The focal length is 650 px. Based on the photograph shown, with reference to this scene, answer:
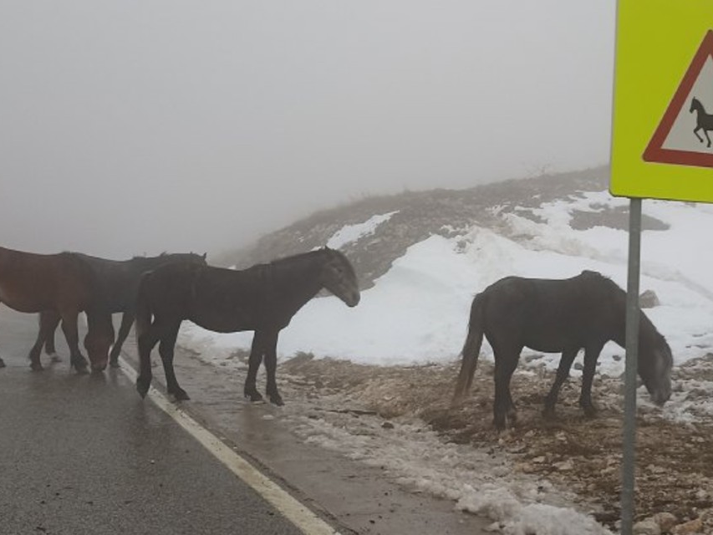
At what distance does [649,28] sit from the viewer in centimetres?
278

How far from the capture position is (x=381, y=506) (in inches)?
164

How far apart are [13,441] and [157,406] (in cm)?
201

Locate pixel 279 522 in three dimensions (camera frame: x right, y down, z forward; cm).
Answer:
(-44, 148, 377)

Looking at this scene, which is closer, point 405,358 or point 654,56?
point 654,56

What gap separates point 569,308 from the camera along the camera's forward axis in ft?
23.0

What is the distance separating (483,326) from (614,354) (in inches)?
137

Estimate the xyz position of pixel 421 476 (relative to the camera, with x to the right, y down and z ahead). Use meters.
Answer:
(0.48, 1.55, 4.82)

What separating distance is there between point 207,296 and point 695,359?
22.1 feet

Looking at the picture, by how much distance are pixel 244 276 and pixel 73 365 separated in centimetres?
348

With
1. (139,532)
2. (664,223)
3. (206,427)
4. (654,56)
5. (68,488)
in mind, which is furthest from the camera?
(664,223)

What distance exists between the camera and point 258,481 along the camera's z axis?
4.59m

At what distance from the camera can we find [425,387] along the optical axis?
27.6 feet

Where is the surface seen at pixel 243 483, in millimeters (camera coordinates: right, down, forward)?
(-782, 1498, 4523)

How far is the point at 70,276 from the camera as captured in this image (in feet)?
35.4

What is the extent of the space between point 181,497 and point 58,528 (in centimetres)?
78

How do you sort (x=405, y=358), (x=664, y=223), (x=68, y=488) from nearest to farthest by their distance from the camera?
(x=68, y=488) < (x=405, y=358) < (x=664, y=223)

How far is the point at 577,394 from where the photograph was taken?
7834 millimetres

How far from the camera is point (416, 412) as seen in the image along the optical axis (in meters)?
7.38

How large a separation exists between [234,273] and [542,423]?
15.0 ft

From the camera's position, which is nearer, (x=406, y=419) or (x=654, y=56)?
(x=654, y=56)

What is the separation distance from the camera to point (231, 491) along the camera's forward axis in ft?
14.3

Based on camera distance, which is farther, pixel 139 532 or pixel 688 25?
pixel 139 532
